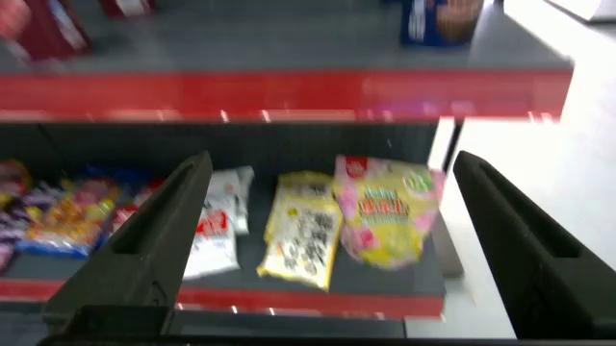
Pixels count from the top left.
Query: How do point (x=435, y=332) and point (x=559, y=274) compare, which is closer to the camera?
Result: point (x=559, y=274)
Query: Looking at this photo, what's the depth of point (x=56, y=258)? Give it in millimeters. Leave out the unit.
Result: 637
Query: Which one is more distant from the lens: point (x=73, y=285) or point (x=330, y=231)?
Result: point (x=330, y=231)
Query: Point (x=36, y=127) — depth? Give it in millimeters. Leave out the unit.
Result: 723
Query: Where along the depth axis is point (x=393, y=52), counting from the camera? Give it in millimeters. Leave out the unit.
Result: 281
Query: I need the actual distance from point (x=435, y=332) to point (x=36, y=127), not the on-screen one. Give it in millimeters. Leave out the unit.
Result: 1202
